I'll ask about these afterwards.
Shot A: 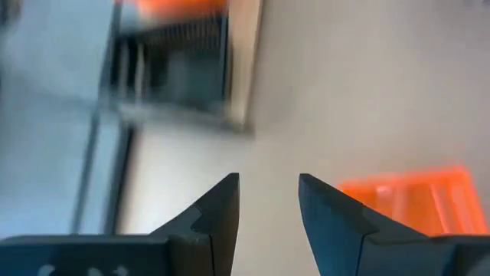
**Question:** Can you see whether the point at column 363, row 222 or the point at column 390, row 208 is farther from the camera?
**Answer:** point at column 390, row 208

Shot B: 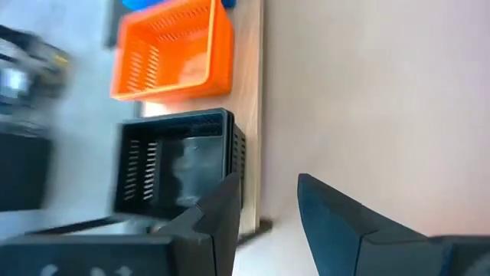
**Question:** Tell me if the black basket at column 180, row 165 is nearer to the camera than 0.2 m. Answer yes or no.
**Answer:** no

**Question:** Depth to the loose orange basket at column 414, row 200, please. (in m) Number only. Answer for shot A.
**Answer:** 0.300

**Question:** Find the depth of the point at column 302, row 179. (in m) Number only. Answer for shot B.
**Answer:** 0.099

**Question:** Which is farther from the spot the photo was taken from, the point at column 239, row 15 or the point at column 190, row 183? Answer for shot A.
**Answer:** point at column 190, row 183

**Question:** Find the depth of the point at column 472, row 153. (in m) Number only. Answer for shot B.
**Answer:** 0.253

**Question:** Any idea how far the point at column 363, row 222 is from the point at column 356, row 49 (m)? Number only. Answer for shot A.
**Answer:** 0.356

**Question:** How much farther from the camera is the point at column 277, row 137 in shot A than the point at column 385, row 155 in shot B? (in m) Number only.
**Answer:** 0.084

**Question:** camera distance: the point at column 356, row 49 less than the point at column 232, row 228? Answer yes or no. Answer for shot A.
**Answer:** no

